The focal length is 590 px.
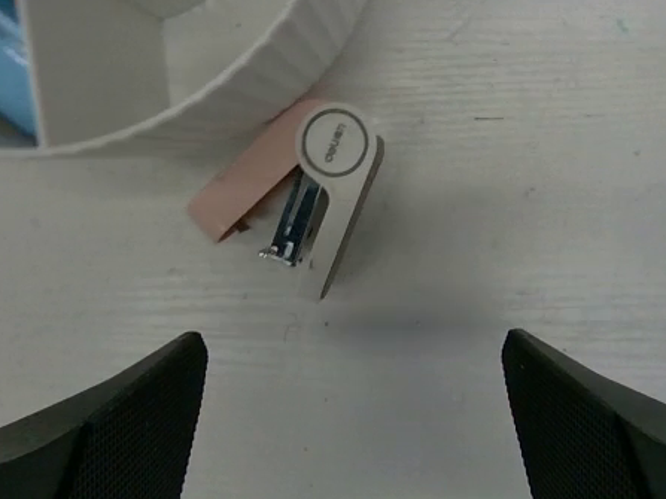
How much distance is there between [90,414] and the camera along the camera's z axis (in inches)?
3.68

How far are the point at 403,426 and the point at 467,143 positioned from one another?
10.8 cm

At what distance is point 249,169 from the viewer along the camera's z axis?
0.633 feet

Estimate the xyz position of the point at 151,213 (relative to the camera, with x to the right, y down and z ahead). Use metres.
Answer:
(-0.068, -0.013, 0.222)

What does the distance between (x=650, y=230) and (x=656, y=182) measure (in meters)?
0.017

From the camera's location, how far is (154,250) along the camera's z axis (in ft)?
0.735

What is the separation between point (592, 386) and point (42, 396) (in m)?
0.216

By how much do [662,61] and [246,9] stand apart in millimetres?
142

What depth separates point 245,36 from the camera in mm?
204

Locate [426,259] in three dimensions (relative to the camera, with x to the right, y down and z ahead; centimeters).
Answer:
(3.4, 0.4, 21.1)

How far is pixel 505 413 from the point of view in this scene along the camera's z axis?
215mm

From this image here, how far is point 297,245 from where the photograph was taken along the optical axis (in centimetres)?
19.1

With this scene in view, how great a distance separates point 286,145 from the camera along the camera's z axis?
0.189 meters

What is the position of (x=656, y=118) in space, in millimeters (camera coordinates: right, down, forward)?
(110, -45, 194)

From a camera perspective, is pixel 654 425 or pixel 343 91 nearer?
pixel 654 425

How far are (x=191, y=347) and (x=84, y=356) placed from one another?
11.4 cm

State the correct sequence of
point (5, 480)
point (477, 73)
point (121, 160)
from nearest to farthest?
point (5, 480) < point (477, 73) < point (121, 160)

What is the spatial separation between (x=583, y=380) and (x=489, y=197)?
0.361 feet

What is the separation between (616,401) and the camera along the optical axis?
94mm

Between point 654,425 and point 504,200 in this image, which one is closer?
point 654,425

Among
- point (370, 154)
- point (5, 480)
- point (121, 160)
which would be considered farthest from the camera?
point (121, 160)

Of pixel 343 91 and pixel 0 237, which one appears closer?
pixel 343 91

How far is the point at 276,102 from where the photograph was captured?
0.574ft
